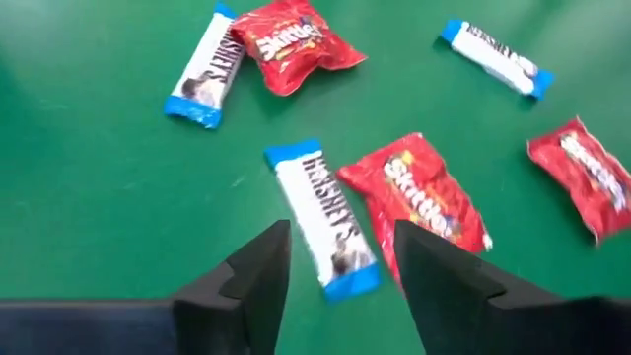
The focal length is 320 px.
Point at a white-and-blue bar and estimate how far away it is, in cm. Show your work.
Pixel: (323, 217)
Endpoints: (294, 145), (357, 294)
Apparent size = √((357 − 294)² + (294 − 145)²) = 162 px
Physical size ≈ 9.3 cm
Distance from the camera = focal length × physical size ÷ apparent size = 320 × 9.3 ÷ 162 = 18.4 cm
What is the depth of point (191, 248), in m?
0.164
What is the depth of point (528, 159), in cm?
23.1
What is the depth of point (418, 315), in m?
0.088
